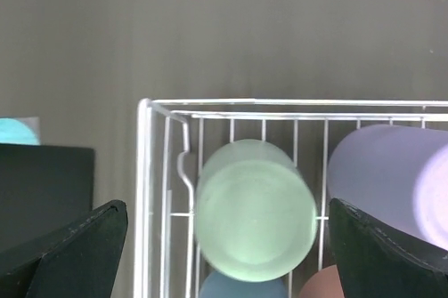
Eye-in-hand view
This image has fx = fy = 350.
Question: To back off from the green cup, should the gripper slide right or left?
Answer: left

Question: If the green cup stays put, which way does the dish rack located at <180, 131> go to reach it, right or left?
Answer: right

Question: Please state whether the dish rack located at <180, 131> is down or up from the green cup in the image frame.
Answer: up

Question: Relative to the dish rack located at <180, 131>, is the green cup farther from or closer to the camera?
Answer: closer

